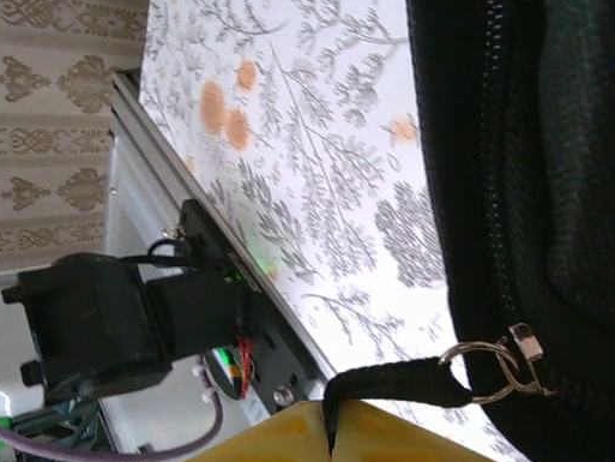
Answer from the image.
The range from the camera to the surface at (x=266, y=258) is 0.336 m.
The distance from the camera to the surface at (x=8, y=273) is 0.617 m.
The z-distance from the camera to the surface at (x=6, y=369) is 0.248 m.
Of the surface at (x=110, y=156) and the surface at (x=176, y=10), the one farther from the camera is the surface at (x=110, y=156).
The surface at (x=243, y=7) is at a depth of 0.317 m.
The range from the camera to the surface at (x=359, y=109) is 0.246 m.
